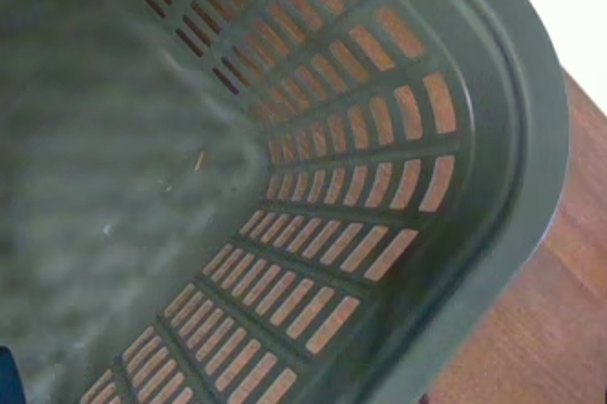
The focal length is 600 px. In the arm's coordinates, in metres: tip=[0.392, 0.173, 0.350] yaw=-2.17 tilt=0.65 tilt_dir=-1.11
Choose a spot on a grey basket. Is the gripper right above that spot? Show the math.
Grey basket: at (178, 167)
Where the gripper would land: (147, 260)
Gap right in the image ≈ 0.018 m
Gap up in the image ≈ 0.066 m
Image right, in the arm's axes = (cos(yaw), sin(yaw)) = (cos(-2.17), sin(-2.17)) = (-0.564, -0.826)
Image up, in the arm's axes = (-sin(yaw), cos(yaw)) = (0.826, -0.564)
Move = gap right · image right + gap up · image up = 0.018 · (-0.564, -0.826) + 0.066 · (0.826, -0.564) = (0.044, -0.052) m
New position = tip + move = (0.392, 0.173) + (0.044, -0.052) = (0.436, 0.121) m
Distance to move = √(0.044² + (-0.052)²) = 0.068 m
Lined up (within 0.02 m)? 0.068 ≥ 0.02, so no
